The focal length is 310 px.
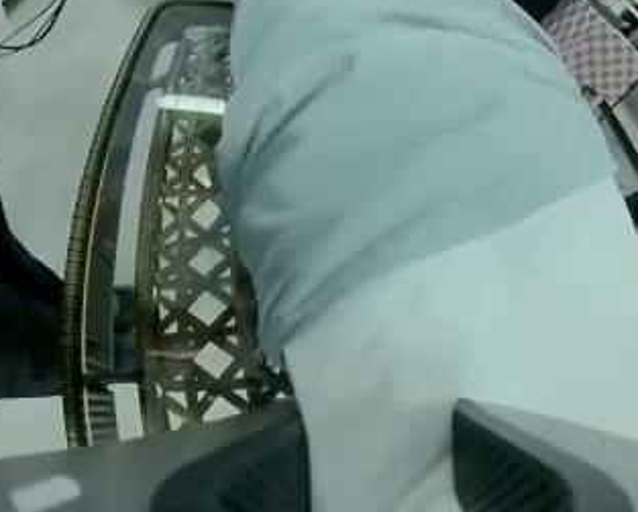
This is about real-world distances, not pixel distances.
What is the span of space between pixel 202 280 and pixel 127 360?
8.0cm

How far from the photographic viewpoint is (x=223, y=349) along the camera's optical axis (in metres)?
0.225

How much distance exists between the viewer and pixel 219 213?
0.865 feet

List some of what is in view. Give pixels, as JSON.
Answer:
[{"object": "white pillow", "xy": [555, 323]}]

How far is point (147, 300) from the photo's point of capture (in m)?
0.225

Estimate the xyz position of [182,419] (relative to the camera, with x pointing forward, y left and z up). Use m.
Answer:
(0.199, 0.098, -0.111)

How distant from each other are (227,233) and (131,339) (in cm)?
10.9

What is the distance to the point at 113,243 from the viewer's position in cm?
23.3

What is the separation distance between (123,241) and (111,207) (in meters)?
0.033

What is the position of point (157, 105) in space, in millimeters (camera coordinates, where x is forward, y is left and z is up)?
(285, 166, 147)

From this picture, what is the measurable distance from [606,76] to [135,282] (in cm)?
275.3

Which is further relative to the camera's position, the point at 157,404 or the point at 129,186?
the point at 129,186

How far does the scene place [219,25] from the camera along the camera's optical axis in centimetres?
34.0

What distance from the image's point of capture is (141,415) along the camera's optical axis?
19.4 centimetres

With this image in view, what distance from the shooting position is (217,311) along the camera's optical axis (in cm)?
23.4

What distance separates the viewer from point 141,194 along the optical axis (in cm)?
25.3
